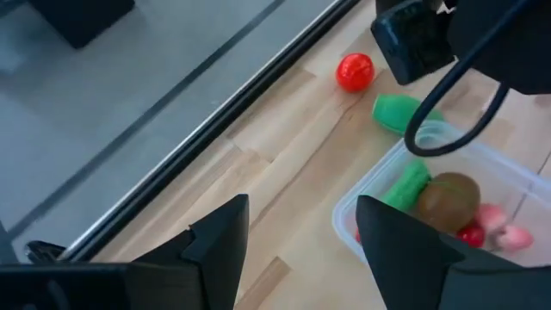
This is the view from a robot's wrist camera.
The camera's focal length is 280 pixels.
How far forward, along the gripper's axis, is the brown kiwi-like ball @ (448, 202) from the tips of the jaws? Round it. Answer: Approx. 15cm
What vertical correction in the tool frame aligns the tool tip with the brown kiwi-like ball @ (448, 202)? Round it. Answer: 8cm down
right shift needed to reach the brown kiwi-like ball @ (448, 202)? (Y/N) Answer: Y
